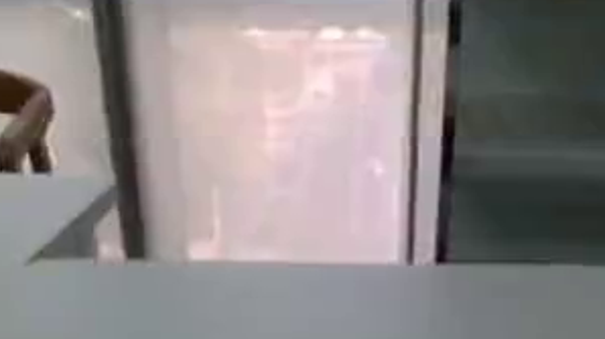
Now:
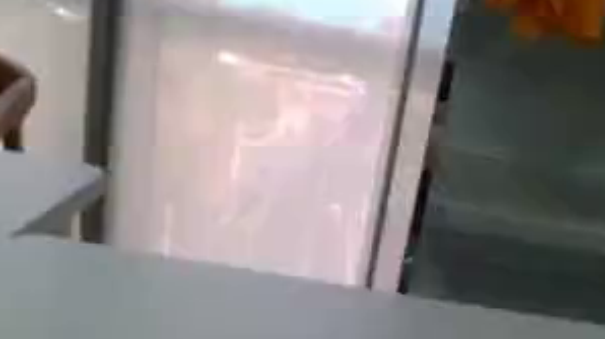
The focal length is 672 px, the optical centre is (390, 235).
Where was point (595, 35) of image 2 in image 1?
out of view
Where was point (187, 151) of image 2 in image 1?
[212, 135]
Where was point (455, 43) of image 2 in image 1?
out of view
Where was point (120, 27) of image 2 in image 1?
[124, 21]
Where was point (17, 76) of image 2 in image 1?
[32, 90]
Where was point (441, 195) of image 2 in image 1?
[466, 144]
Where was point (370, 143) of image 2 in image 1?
[392, 97]
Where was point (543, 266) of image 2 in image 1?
[587, 198]
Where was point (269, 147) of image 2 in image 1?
[291, 118]
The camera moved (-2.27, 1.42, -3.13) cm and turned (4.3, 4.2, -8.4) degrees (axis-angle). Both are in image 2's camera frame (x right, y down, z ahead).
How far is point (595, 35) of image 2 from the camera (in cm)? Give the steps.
In image 1: out of view, so can't triangulate
Depth by eye ≈ 97.7 cm
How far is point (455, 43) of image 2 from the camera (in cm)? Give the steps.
In image 1: out of view, so can't triangulate
Depth by eye ≈ 89.4 cm
